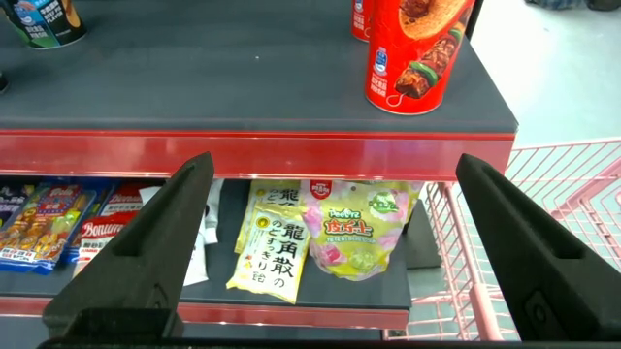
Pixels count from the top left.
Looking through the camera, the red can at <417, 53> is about 21.5 centimetres away.
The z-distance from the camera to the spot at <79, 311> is 6.1 centimetres.
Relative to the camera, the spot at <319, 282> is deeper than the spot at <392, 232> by 9.4 centimetres.
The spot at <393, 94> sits 24.2 centimetres from the camera.
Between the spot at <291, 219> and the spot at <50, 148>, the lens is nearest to the spot at <50, 148>.
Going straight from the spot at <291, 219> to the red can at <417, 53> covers 48.6 centimetres.
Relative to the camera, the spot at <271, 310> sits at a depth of 57.8 centimetres.
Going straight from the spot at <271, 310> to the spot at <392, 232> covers 26.4 centimetres.
